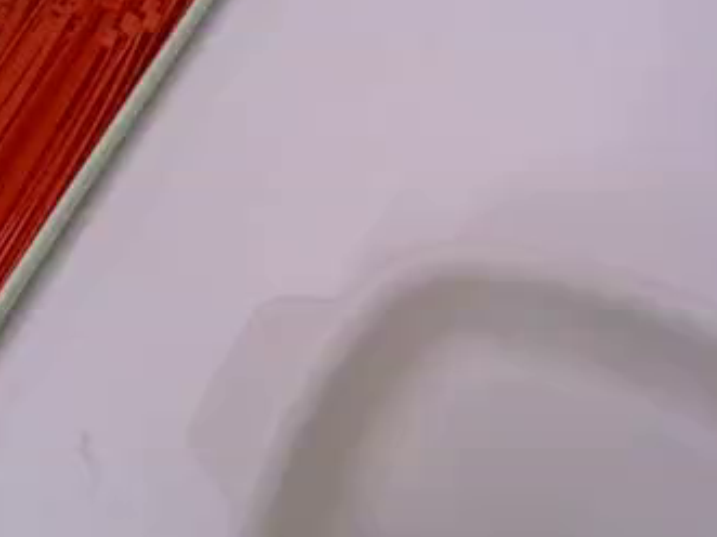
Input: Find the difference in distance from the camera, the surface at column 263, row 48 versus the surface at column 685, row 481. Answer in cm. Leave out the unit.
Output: 8.4
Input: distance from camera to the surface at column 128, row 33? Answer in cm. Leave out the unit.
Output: 33.5
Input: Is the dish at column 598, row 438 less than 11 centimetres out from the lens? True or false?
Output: False
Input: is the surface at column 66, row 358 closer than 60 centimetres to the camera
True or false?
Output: True
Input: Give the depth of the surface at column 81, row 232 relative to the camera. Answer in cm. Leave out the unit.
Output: 32.0
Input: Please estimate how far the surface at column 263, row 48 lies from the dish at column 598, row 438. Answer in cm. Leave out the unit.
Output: 19.7
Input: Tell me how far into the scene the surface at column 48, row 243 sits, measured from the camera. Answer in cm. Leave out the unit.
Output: 31.1
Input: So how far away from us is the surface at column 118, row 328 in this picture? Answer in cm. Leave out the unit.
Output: 30.3
